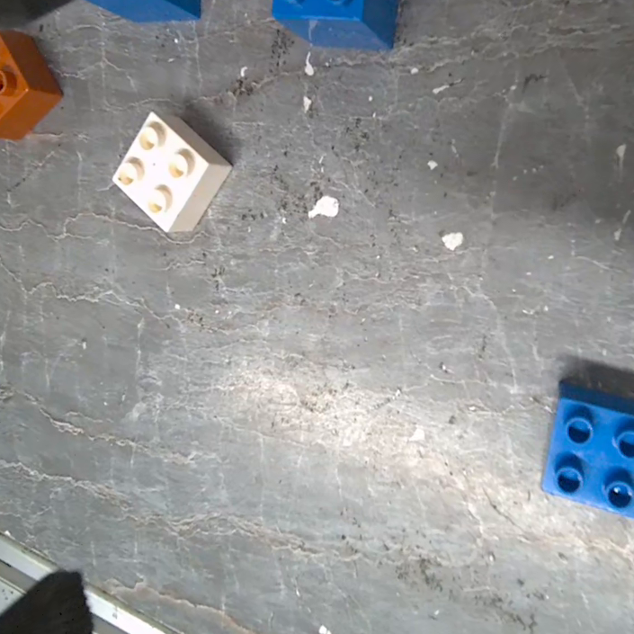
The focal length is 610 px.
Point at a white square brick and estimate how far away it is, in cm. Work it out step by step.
Pixel: (173, 170)
Edge pixels: (129, 148), (211, 200)
Size in the image = √((211 − 129)² + (200 − 148)²) = 97 px
Physical size ≈ 3.6 cm
Depth = focal length × physical size ÷ size in the image = 610 × 3.6 ÷ 97 = 22.6 cm
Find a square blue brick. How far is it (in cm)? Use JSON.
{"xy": [604, 428], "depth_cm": 19.7}
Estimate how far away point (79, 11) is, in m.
0.260
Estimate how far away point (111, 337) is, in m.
0.267
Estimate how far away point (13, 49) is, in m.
0.253
